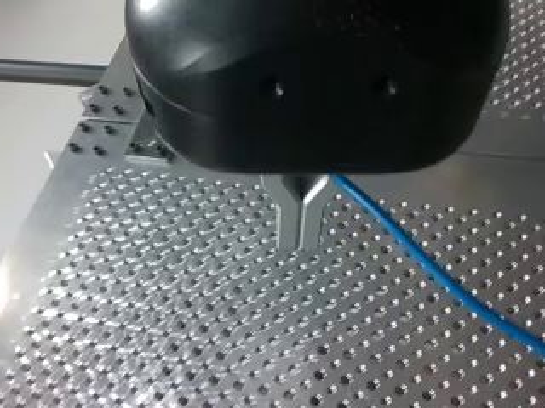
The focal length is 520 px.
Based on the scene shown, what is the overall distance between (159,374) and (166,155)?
9.01 inches

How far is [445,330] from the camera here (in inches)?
16.08

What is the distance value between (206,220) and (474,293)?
0.797 feet

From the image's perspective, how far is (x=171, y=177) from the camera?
1.726 feet

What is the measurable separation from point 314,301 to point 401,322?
7.1 cm

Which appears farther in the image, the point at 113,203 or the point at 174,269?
the point at 113,203

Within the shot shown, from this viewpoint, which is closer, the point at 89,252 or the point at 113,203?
the point at 89,252

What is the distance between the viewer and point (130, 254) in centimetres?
47.7

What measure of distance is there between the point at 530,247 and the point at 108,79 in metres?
0.487

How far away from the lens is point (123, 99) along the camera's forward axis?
1.963ft

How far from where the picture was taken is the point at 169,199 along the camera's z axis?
51.0 cm

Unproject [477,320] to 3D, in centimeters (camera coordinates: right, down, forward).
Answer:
(16.1, 9.2, 41.1)

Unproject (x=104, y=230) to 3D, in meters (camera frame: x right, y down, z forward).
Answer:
(-0.162, 0.026, 0.497)

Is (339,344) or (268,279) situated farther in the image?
(268,279)

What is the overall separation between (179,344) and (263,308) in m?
0.075

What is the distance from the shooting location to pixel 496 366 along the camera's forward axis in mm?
390

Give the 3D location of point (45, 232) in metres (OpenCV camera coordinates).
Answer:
(-0.223, 0.028, 0.502)

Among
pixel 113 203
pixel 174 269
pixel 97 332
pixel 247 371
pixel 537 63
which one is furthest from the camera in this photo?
pixel 537 63

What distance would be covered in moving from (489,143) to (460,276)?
0.150m

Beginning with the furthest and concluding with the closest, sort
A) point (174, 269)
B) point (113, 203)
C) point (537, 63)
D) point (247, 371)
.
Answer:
point (537, 63)
point (113, 203)
point (174, 269)
point (247, 371)

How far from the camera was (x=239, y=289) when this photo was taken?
0.449m

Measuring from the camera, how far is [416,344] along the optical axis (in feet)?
1.325

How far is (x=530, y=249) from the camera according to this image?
441 millimetres
